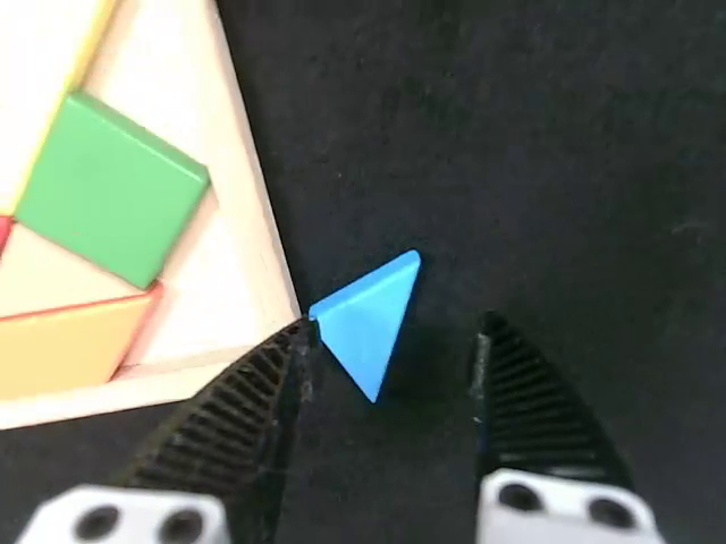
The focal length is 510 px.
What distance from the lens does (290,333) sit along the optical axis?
12.2 centimetres

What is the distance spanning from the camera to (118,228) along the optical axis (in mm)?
132

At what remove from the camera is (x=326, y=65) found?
123 millimetres

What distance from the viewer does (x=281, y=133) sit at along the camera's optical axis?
0.423ft

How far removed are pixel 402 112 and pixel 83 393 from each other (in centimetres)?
12.3

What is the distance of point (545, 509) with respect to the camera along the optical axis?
2.95 inches

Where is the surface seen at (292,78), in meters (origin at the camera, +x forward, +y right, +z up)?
(0.124, -0.015, 0.044)

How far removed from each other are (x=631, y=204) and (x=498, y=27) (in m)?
0.06

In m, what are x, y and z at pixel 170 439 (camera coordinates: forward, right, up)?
(0.091, -0.033, -0.031)

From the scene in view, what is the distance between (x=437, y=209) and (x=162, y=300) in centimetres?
8.1

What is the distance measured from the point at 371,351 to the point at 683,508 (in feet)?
0.49

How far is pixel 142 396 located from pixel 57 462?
4.6 cm

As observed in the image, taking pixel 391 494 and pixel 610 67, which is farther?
pixel 391 494

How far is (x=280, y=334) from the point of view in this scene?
0.12m

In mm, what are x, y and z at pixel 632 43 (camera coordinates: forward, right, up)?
(125, 67, 53)

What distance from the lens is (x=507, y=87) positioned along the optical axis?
0.13 m

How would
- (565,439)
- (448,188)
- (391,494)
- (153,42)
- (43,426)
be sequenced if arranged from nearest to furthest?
1. (565,439)
2. (153,42)
3. (448,188)
4. (43,426)
5. (391,494)

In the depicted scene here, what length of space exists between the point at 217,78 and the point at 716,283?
15.3 cm

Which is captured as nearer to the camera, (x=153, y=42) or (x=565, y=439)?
(x=565, y=439)

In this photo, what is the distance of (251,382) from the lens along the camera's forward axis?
0.10 m

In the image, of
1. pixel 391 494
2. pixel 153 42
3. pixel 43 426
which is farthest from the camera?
pixel 391 494

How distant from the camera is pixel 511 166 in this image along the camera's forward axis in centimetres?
13.6

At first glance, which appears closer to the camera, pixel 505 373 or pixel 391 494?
pixel 505 373
